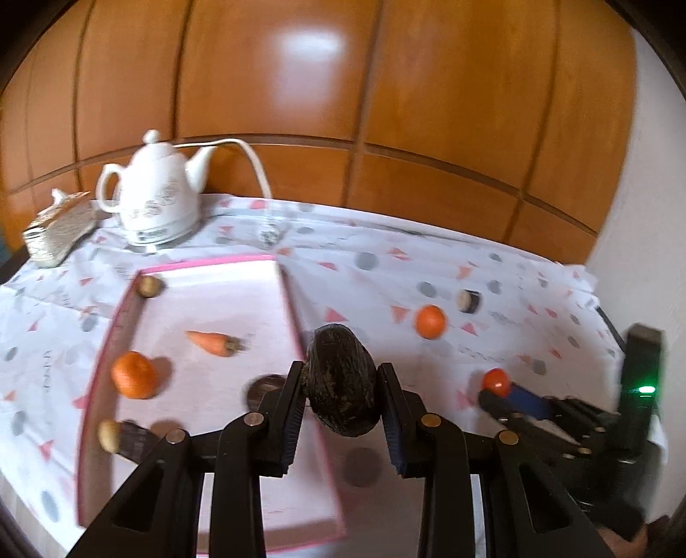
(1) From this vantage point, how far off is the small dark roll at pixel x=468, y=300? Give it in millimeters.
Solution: 338mm
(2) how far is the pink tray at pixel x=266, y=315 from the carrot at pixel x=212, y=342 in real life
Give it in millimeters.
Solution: 72mm
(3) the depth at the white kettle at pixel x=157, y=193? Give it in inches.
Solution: 12.0in
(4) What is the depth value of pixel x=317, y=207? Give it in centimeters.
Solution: 46.5cm
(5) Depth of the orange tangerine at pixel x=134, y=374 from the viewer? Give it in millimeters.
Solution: 156mm
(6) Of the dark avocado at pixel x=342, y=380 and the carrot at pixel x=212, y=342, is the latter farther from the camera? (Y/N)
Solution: Y
